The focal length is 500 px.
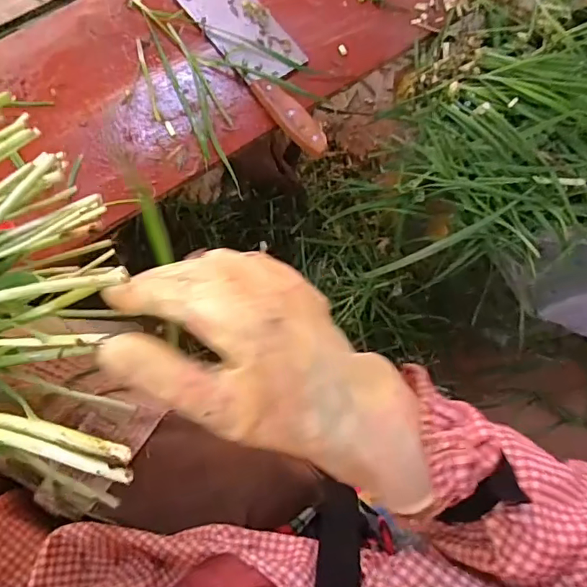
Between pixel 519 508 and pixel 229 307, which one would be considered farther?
pixel 519 508

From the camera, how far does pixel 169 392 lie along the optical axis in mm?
233

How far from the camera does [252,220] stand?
853mm

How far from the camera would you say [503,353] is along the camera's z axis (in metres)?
0.908

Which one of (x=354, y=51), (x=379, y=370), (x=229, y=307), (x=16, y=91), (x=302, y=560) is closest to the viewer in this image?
(x=229, y=307)

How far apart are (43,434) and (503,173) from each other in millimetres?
557

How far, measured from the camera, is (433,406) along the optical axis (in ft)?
0.907

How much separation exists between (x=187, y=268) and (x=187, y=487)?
0.226m

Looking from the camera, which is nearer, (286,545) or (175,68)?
(286,545)

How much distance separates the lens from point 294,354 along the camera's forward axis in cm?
23.2

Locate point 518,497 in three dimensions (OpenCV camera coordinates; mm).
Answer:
(120, 109, 287)

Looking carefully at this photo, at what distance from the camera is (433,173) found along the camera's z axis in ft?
2.006

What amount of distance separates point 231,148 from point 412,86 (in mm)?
244

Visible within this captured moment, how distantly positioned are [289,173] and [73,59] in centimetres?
39.8

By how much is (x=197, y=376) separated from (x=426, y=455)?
12.2 cm

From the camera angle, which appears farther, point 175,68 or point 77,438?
point 175,68

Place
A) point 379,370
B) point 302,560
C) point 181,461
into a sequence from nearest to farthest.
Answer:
point 379,370
point 302,560
point 181,461

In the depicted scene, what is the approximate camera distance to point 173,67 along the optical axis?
568 mm

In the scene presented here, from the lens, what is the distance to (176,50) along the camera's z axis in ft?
1.873

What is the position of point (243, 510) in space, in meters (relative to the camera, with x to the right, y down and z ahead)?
(-0.040, 0.168, 0.395)

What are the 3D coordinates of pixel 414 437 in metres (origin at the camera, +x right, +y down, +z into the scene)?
(0.060, 0.072, 0.262)

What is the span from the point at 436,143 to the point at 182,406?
0.497 metres

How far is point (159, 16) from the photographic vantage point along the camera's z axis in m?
0.576
